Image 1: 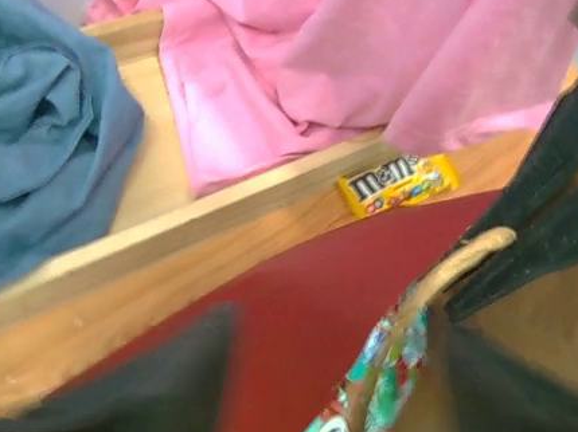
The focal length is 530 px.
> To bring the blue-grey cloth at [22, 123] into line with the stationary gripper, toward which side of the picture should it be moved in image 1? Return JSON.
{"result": "right"}
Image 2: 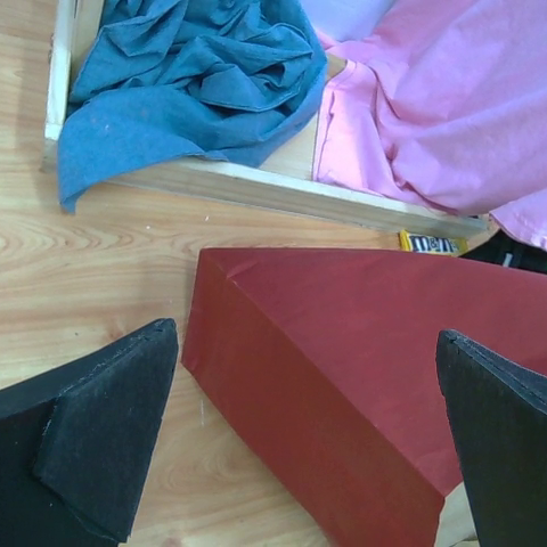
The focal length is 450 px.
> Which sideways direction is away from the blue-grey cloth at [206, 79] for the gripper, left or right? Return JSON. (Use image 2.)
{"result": "right"}
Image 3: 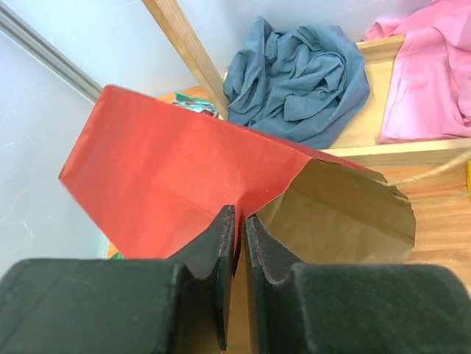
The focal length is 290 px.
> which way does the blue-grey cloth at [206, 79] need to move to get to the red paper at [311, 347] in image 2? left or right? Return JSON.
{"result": "right"}
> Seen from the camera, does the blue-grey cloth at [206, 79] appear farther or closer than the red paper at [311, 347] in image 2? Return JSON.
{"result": "farther"}
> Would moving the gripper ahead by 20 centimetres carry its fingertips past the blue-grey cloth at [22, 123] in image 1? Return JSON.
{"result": false}
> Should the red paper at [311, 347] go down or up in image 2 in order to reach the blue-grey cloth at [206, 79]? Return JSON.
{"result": "up"}
